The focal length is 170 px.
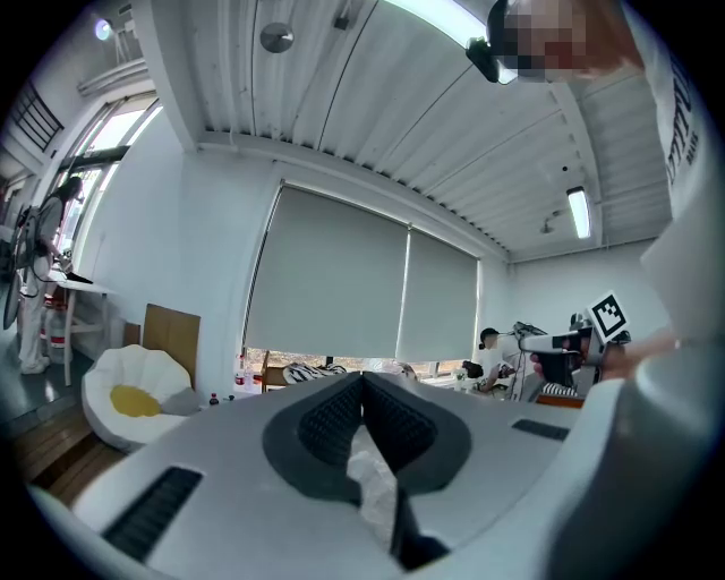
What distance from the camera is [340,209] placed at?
1928mm

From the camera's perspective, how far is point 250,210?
54.17 inches

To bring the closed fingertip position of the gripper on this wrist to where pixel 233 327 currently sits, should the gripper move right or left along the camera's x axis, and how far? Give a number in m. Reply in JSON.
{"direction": "left", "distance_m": 1.098}

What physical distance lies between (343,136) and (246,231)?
1.329 metres

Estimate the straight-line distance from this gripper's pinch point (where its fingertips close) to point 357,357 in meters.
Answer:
1.894

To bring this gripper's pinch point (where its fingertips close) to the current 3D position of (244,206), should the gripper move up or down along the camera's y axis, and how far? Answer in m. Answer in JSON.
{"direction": "up", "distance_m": 0.831}

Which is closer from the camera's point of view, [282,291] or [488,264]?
[282,291]

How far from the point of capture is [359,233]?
78.55 inches

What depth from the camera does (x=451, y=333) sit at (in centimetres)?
246.0

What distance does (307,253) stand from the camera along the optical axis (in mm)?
1752

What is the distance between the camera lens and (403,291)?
2168 mm

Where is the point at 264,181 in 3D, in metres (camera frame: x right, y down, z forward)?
(-0.976, -1.084, 1.437)

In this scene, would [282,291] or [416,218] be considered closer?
[282,291]

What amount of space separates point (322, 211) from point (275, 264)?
802mm

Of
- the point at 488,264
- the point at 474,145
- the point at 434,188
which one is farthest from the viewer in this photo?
the point at 488,264

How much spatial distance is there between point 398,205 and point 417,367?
2.307 meters

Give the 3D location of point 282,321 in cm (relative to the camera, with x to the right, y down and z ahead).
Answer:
(-77.6, 32.9, 159.9)

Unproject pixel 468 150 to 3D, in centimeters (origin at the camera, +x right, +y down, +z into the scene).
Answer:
(106.3, -136.6, 124.2)

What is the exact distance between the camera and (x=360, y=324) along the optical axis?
1.907 meters

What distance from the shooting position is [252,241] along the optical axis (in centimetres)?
137.1

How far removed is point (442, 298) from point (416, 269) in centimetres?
64.8

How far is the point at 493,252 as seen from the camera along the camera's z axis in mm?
2757

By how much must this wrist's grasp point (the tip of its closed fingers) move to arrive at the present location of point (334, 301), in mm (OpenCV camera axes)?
(-286, 94, 1705)

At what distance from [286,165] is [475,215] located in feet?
8.843

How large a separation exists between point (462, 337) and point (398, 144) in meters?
2.884

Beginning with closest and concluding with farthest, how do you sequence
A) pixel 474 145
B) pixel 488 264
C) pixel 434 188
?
1. pixel 474 145
2. pixel 434 188
3. pixel 488 264

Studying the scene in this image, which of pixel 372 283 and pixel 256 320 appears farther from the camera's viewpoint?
pixel 372 283
